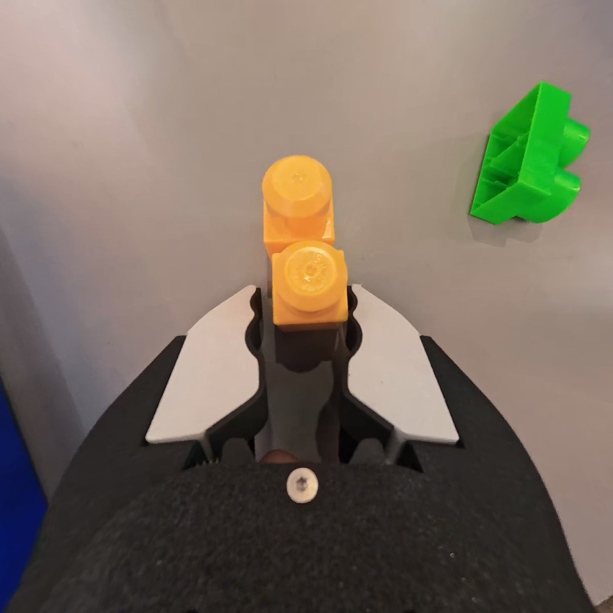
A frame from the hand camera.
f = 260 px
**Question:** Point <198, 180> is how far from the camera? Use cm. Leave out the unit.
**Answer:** 15.9

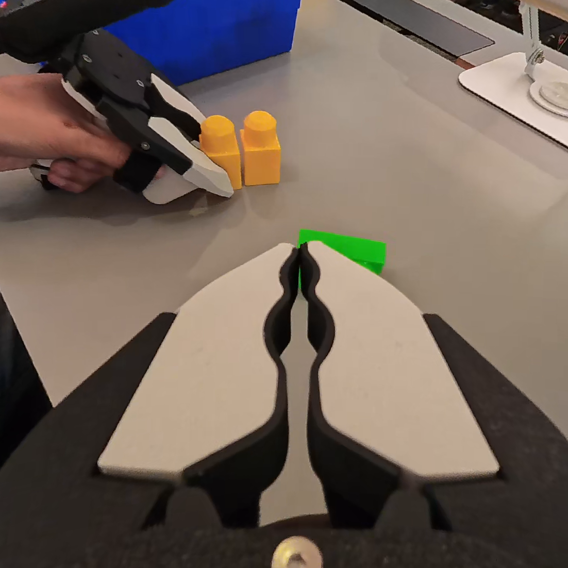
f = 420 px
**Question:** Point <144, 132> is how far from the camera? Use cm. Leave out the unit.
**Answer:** 28.5

